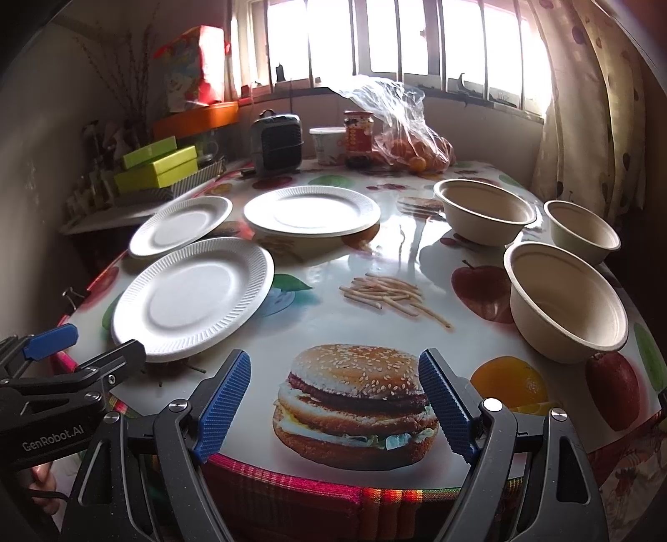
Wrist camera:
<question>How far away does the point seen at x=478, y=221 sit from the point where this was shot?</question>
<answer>22.0 centimeters</answer>
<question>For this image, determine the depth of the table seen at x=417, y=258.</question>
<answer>24.7 centimeters</answer>
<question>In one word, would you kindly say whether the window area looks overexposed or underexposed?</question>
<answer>Overexposed</answer>
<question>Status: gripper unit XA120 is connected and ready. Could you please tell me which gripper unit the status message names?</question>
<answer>The status message names gripper unit XA120.</answer>
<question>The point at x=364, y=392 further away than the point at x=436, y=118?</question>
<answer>nope</answer>
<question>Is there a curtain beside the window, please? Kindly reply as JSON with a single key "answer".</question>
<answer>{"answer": "yes"}</answer>
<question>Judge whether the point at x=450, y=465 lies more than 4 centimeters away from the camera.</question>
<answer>yep</answer>
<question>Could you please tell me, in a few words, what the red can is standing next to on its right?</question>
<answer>A clear plastic bag</answer>
